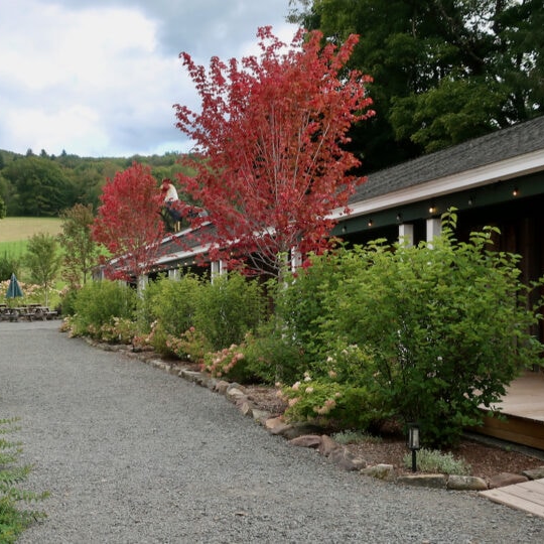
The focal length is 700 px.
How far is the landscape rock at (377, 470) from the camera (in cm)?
514.5
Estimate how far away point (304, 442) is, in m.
6.31
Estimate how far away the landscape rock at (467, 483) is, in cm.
484.0
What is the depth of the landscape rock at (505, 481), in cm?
492.4
